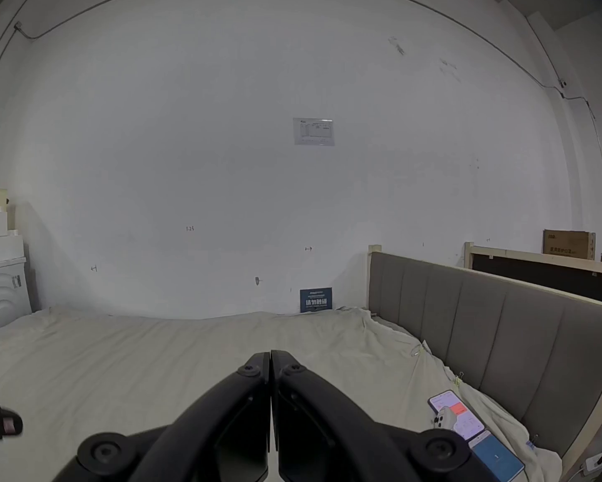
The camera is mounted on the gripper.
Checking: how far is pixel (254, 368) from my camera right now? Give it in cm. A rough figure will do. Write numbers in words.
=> Eight centimetres.
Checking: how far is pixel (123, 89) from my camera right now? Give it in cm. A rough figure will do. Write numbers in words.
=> Ninety-eight centimetres.
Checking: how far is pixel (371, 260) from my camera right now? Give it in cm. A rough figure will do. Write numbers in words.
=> One hundred twenty centimetres.
